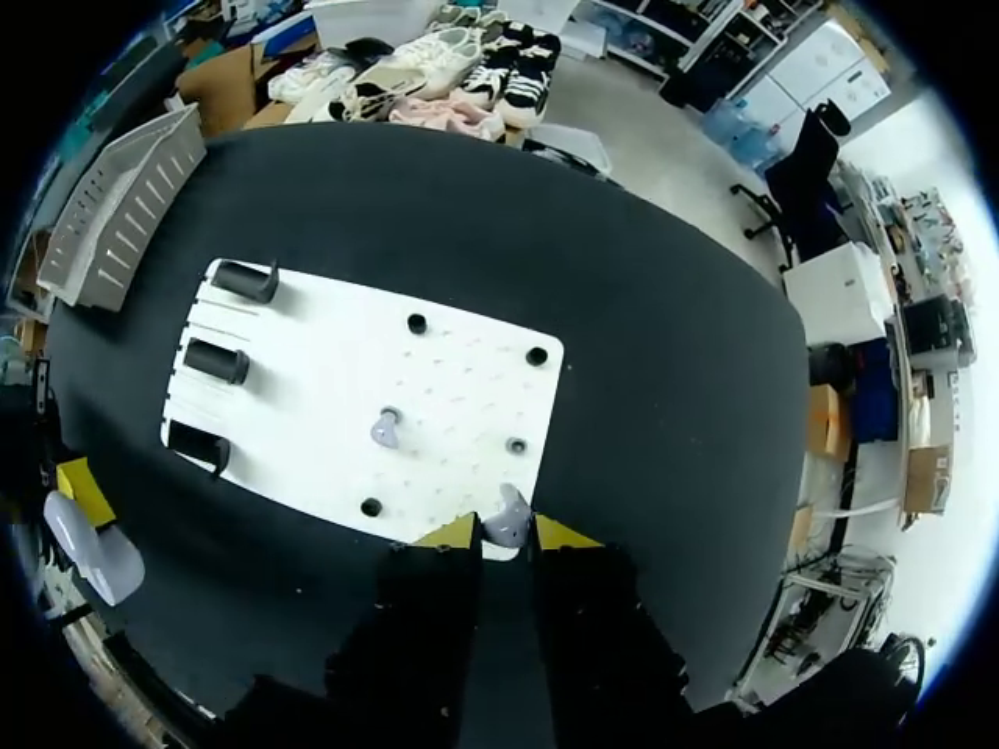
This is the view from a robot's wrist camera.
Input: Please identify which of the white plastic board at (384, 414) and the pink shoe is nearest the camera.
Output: The white plastic board
